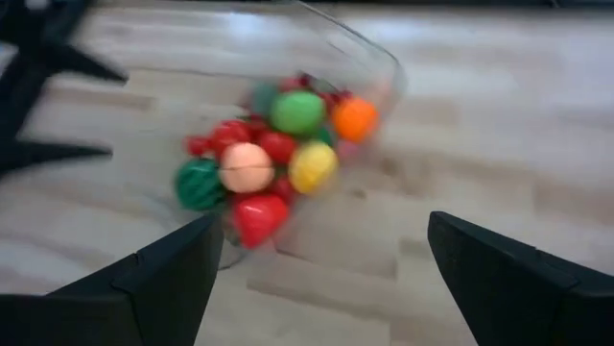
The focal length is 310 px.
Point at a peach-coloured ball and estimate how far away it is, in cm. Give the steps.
Position in the image: (246, 166)
Edge pixels: (220, 172), (271, 163)
Size in pixels = sqrt((271 - 220)**2 + (172 - 163)**2) = 52 px
Actual size ~ 5.2 cm
Distance from the camera = focal length * actual size / size in pixels = 310 * 5.2 / 52 = 31.0 cm
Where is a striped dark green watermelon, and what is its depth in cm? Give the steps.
Position in the image: (199, 188)
Edge pixels: (191, 161), (206, 208)
Size in pixels = sqrt((206 - 191)**2 + (208 - 161)**2) = 49 px
Actual size ~ 5.4 cm
Distance from the camera = focal length * actual size / size in pixels = 310 * 5.4 / 49 = 34.2 cm
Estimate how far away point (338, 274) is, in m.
0.332
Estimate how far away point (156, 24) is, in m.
0.505
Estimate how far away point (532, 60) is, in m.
0.380
